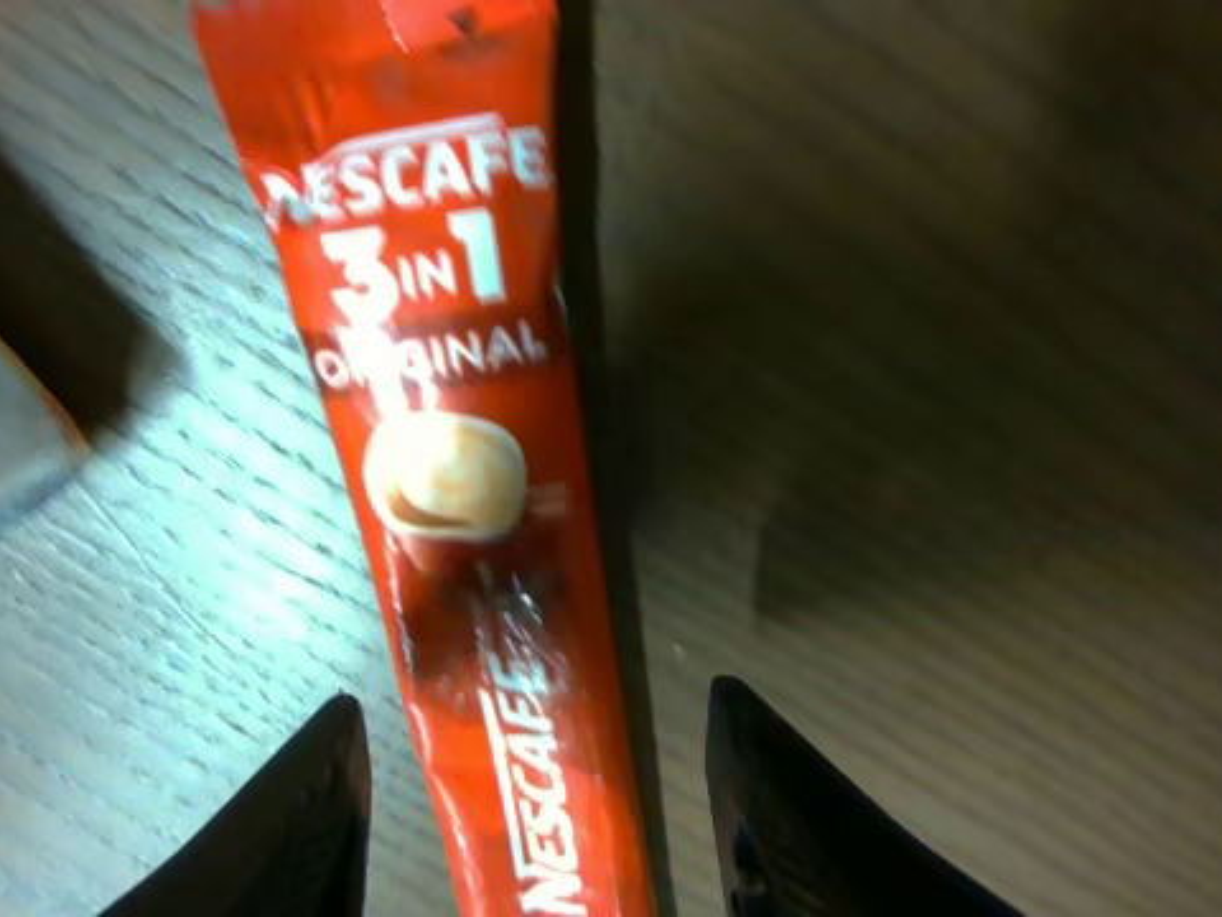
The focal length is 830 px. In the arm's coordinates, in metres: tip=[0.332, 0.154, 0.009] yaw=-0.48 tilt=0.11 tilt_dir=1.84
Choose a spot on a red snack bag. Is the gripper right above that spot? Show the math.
Red snack bag: at (385, 92)
Spot straight below the gripper: (519, 726)
Offset right in the image ≈ -0.013 m
Offset up in the image ≈ 0.071 m
Image right, in the arm's axes = (cos(yaw), sin(yaw)) = (cos(-0.48), sin(-0.48)) = (0.887, -0.462)
Image up, in the arm's axes = (-sin(yaw), cos(yaw)) = (0.462, 0.887)
Move = offset right × image right + offset up × image up = -0.013 × (0.887, -0.462) + 0.071 × (0.462, 0.887) = (0.021, 0.069) m
Goal = tip + move = (0.332, 0.154) + (0.021, 0.069) = (0.353, 0.223) m
Length of the move = √(0.021² + 0.069²) = 0.072 m
Lined up (within 0.02 m)? 0.072 ≥ 0.02, so no
